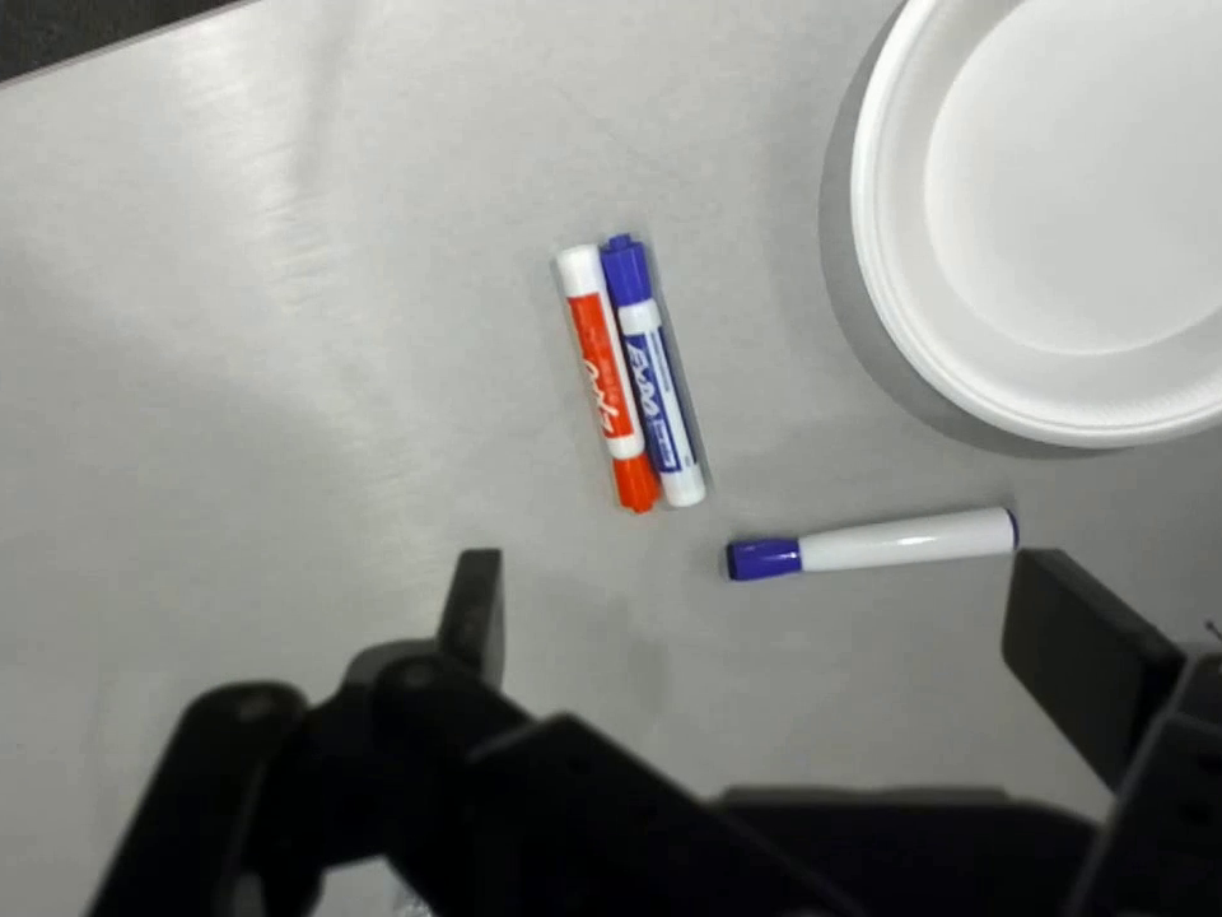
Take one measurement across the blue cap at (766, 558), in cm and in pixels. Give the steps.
Physical span ≈ 3.2 cm
Opposite edges: (727, 562), (798, 555)
Apparent span = sqrt((798 - 727)^2 + (562 - 555)^2) = 71 px
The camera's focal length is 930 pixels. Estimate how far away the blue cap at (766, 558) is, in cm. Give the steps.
Depth = focal length * physical span / apparent span = 930 * 3.2 / 71 = 41.9 cm
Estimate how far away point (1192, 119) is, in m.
0.372
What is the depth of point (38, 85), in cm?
37.5
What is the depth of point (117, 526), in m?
0.440
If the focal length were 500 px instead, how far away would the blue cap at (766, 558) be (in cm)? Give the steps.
Depth = focal length * physical span / apparent span = 500 * 3.2 / 71 = 22.5 cm
